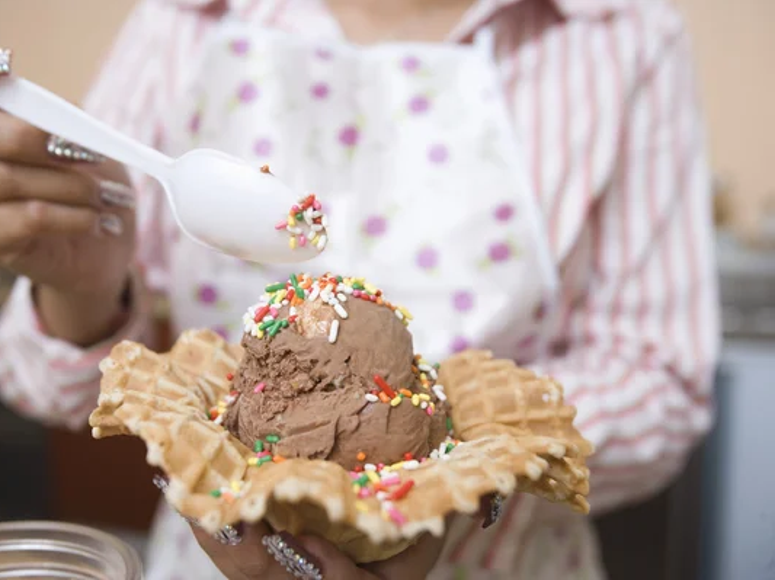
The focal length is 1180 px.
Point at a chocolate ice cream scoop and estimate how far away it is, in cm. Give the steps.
Position in the image: (335, 377)
Opposite edges: (247, 333), (445, 432)
Size in pixels = √((445 - 247)² + (432 - 333)²) = 221 px
True size ≈ 6.3 cm
Distance = focal length · true size / size in pixels = 1180 · 6.3 / 221 = 33.6 cm
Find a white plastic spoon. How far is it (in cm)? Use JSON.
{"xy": [185, 180], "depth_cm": 35.2}
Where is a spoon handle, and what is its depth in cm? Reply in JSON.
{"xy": [70, 122], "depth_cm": 34.9}
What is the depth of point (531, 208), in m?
0.460
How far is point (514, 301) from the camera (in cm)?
45.0
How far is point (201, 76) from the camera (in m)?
0.474
